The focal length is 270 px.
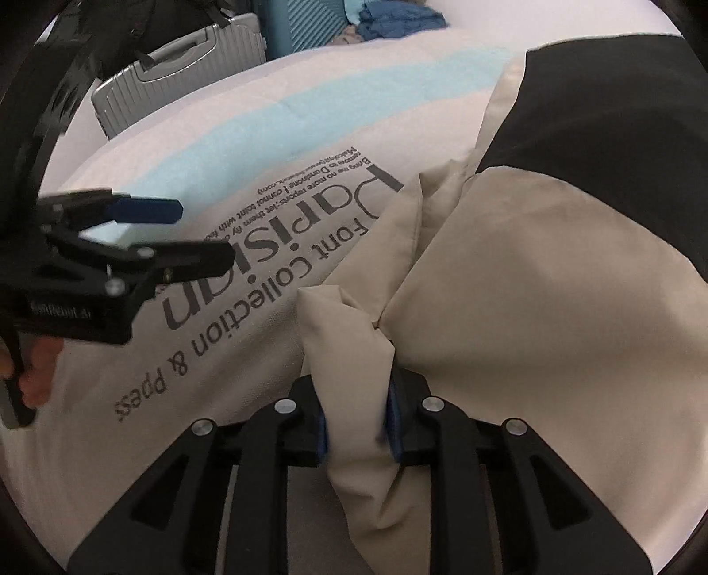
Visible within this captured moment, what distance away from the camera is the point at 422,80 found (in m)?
0.330

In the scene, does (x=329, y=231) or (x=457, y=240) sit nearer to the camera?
(x=457, y=240)

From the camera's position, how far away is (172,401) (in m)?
0.119

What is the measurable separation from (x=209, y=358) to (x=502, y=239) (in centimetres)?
15.3

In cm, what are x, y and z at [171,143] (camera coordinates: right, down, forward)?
(-24.0, -18.7, 25.0)

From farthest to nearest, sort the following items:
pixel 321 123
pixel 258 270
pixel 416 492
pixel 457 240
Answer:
1. pixel 321 123
2. pixel 258 270
3. pixel 457 240
4. pixel 416 492

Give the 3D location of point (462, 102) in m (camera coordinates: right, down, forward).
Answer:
(0.142, -0.259, 0.295)

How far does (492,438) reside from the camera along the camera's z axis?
0.064 metres

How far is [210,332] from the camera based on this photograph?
0.464 ft

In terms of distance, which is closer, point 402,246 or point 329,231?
point 402,246

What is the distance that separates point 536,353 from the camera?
0.078 m

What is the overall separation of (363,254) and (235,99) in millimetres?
375

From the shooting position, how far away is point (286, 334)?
142 mm

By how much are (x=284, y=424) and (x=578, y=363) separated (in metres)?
0.099

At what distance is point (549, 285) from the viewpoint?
77 mm

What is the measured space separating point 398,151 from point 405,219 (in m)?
0.123

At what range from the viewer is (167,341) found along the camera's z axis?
13.7 cm

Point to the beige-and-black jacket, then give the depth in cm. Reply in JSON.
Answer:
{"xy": [552, 274], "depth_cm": 7.7}
